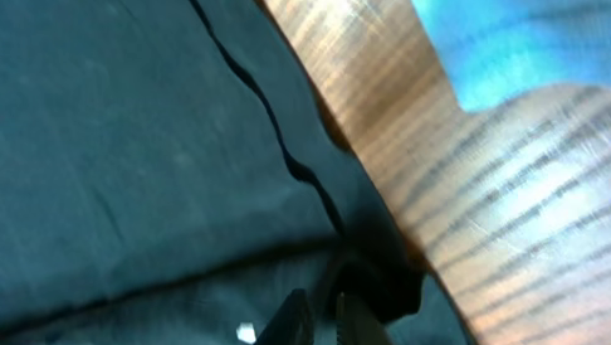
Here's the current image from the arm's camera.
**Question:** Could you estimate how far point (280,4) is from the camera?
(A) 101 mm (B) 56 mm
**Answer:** A

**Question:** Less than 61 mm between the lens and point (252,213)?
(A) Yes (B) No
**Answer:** B

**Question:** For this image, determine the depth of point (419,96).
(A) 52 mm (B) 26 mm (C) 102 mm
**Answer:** C

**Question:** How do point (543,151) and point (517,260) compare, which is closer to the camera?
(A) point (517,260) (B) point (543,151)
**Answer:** B

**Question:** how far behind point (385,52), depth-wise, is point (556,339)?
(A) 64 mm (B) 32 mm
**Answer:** B

